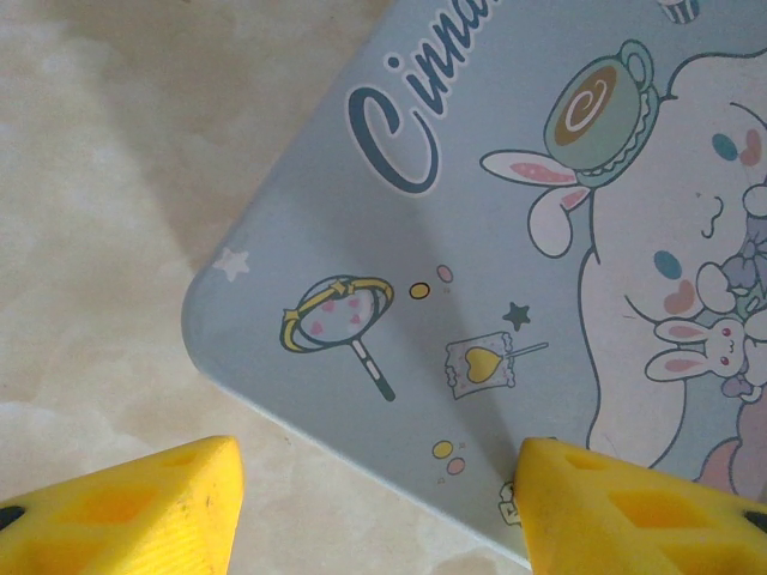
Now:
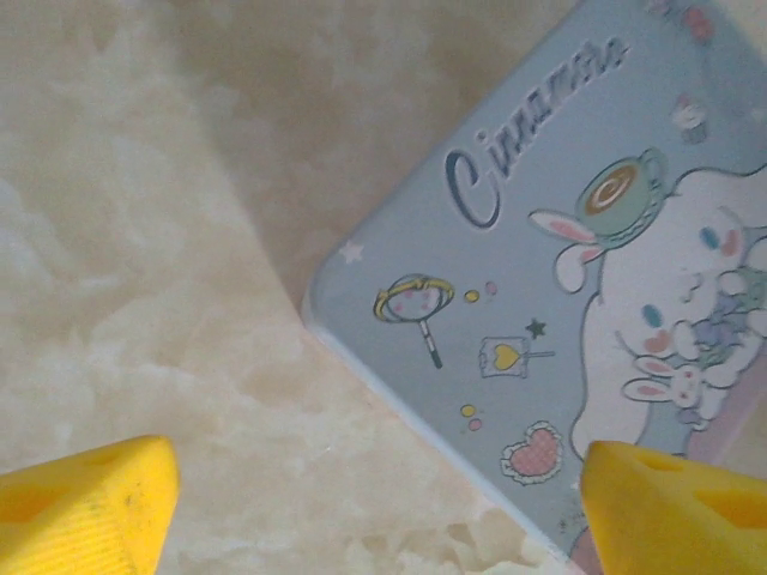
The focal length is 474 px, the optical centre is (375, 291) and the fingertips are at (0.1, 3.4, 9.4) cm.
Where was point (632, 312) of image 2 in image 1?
[640, 265]
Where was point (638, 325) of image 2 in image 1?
[651, 281]
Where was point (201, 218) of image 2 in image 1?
[60, 211]
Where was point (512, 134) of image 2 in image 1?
[436, 52]
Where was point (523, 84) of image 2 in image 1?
out of view
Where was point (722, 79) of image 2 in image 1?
out of view
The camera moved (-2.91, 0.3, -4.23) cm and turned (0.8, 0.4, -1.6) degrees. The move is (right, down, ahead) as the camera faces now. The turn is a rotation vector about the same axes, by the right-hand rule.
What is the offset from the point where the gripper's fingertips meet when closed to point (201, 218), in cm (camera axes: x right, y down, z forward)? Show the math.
Same point in image 1: (60, 211)
Lens distortion: small
With the camera's turn undone = (60, 211) rotated by (-0.8, -0.4, 1.6) degrees = (58, 209)
Parallax in x = 58 − 201 = -143 px
Pixels from centre = 58 − 375 = -317 px
Depth = (focal length × move right − pixels from centre × move ahead) / parallax = (474 × (-2.91) − (-317) × (-4.23)) / (-143) = (-1379.34 − 1340.91) / (-143) = -2720.25 / (-143) = 19.0 cm
Right of the camera = (x − centre x) × depth / focal length = (201 − 375) × 19.0 / 474 = -7.0 cm
Down from the camera = (y − centre y) × depth / focal length = (218 − 291) × 19.0 / 474 = -2.9 cm
From the fingertips = (right, down, depth) − fingertips = (-7.0, -2.9, 19.0) − (0.1, 3.4, 9.4) = (-7.1, -6.3, 9.6) cm
Would closing now pinch that exact spot? no
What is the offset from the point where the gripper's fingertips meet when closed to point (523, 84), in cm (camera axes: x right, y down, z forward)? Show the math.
Same point in image 1: out of view, so can't triangulate
Depth ≈ 14.0 cm
Right of the camera = (x − centre x) × depth / focal length = (523 − 375) × 14.0 / 474 = 4.4 cm
Down from the camera = (y − centre y) × depth / focal length = (84 − 291) × 14.0 / 474 = -6.1 cm
From the fingertips = (right, down, depth) − fingertips = (4.4, -6.1, 14.0) − (0.1, 3.4, 9.4) = (4.3, -9.5, 4.6) cm
Would closing now pinch that exact spot? no
